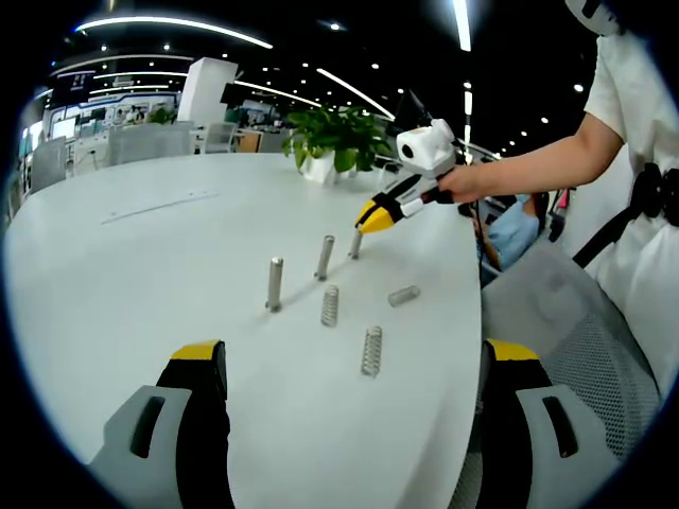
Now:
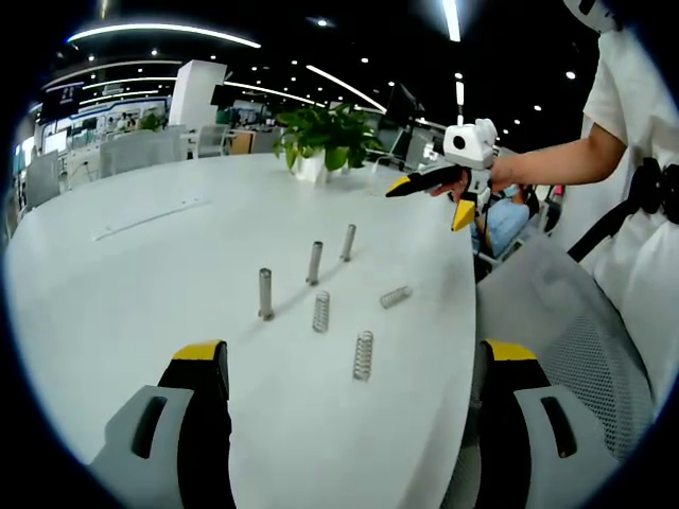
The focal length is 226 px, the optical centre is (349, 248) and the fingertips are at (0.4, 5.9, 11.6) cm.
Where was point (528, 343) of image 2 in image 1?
[531, 344]
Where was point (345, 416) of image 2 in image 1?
[352, 411]
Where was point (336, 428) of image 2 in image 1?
[342, 424]
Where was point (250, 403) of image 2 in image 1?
[253, 395]
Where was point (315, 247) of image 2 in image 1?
[326, 241]
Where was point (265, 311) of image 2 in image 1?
[273, 302]
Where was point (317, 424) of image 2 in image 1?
[323, 419]
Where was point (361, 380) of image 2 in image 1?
[369, 376]
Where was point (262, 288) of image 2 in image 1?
[272, 279]
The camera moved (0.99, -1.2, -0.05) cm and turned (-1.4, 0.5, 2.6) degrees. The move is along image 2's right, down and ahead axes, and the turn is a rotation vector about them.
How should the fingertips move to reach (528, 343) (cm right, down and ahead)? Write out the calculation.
Match in image 1: (531, 344)
Lens distortion: noticeable, but triangulation still works here
With the camera's turn undone = (531, 344) rotated by (1.4, -0.5, -2.6) degrees = (530, 329)
Parallax in y = 329 − 343 = -14 px
Pixels from centre = 329 − 248 = 81 px
Depth = (focal length × move down − pixels from centre × move ahead) ÷ parallax = (226 × (-1.2) − 81 × (-0.05)) ÷ (-14) = (-271.2 − (-4.05)) ÷ (-14) = -267.15 ÷ (-14) = 19.1 cm
Right of the camera ≈ 21.8 cm
Down from the camera ≈ 11.6 cm
From the fingertips = (right, down, depth) − fingertips = (21.8, 11.6, 19.1) − (0.4, 5.9, 11.6) = (21.4, 5.7, 7.5) cm
Between the fingers? no
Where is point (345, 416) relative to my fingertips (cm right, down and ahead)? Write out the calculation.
Match in image 1: (352, 411)
Lens distortion: too large to triangulate
Estimated depth ≈ 14.1 cm
Right of the camera ≈ -0.4 cm
Down from the camera ≈ 13.2 cm
From the fingertips = (right, down, depth) − fingertips = (-0.4, 13.2, 14.1) − (0.4, 5.9, 11.6) = (-0.8, 7.3, 2.5) cm
Between the fingers? no
